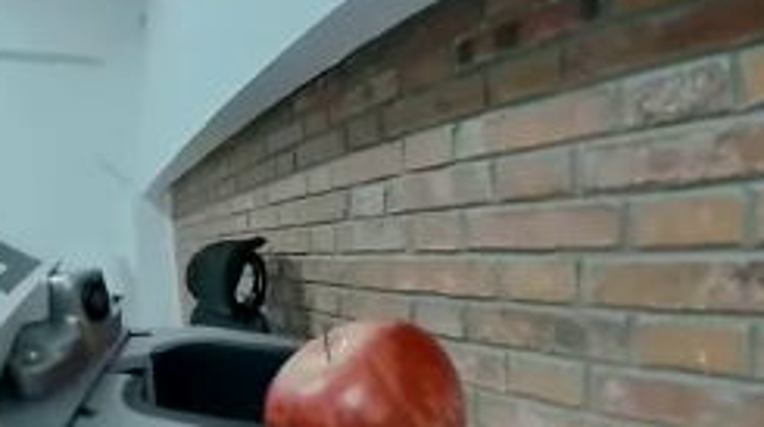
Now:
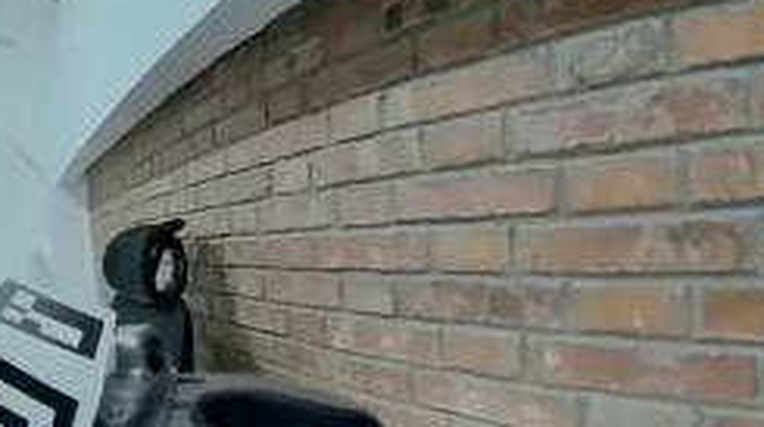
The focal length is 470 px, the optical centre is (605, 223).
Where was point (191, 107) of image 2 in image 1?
[273, 131]
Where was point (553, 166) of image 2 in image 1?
[620, 202]
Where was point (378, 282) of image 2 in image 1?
[448, 306]
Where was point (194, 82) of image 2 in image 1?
[276, 108]
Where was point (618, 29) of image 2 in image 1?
[685, 66]
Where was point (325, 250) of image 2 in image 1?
[399, 273]
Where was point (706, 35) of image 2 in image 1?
out of view
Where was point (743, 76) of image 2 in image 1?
out of view
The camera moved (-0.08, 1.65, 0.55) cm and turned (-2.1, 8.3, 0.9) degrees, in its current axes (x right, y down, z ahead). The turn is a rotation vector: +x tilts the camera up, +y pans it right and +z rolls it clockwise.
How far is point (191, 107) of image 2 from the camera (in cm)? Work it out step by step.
Same point in image 1: (273, 131)
Lens distortion: too large to triangulate
Estimated depth ≈ 76.6 cm
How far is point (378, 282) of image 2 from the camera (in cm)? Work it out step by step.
Same point in image 1: (448, 306)
Lens distortion: too large to triangulate
Estimated depth ≈ 54.8 cm
